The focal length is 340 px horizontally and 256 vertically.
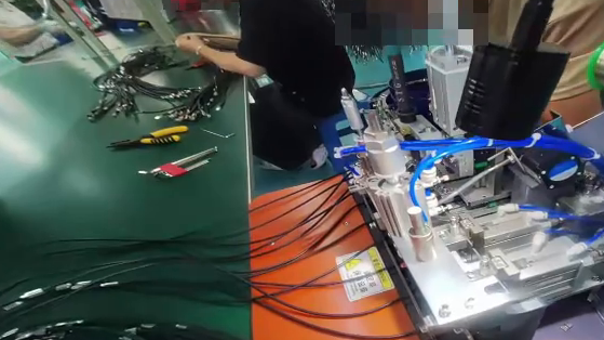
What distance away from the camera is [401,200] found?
26.2cm

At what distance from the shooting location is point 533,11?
13.8cm

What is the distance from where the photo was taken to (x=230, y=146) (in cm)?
84.5

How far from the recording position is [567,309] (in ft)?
1.063

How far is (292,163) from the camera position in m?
2.080

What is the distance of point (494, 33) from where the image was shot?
593 millimetres

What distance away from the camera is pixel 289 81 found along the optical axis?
154.3cm

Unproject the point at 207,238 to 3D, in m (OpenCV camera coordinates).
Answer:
(-0.123, 0.127, 0.527)

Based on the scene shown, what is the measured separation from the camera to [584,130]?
1.097 ft

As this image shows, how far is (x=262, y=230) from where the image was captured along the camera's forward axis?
1.652ft

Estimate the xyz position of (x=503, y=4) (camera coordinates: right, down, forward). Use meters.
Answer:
(0.323, -0.356, 0.564)
